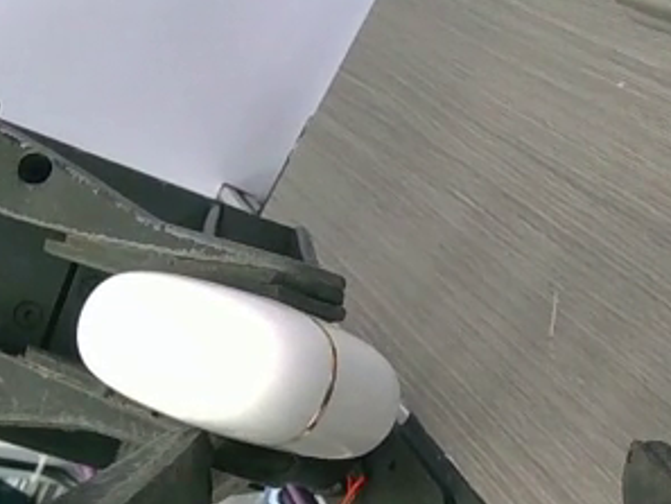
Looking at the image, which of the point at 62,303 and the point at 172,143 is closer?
the point at 62,303

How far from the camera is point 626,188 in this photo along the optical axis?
1.420 ft

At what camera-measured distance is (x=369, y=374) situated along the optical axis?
145 millimetres

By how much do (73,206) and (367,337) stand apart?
386 mm

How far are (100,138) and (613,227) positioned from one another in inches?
17.16

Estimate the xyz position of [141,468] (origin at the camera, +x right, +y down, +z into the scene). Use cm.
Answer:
(-2.7, 3.0, 12.3)

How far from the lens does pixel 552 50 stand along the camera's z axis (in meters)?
0.508

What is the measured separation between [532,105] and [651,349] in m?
0.175

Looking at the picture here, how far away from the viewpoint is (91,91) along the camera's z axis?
703 mm

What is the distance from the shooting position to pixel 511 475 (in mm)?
435

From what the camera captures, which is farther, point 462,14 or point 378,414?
point 462,14

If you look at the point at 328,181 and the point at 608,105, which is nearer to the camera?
the point at 608,105

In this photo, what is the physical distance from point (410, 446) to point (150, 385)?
36.7cm

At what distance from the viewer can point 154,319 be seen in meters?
0.144

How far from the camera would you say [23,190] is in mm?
198

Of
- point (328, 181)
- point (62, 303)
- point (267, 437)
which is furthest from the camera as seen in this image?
point (328, 181)

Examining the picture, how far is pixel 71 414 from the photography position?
175mm

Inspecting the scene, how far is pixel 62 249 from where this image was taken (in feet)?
0.667

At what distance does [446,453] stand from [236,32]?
39.8 centimetres

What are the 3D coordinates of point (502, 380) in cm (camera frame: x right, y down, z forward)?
(8.9, 6.8, 46.0)

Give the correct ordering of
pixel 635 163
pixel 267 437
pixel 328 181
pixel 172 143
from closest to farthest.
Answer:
pixel 267 437 < pixel 635 163 < pixel 328 181 < pixel 172 143

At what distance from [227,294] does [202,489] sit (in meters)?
0.032

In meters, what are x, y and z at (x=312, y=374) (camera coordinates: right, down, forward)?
(-0.003, 0.019, 0.137)
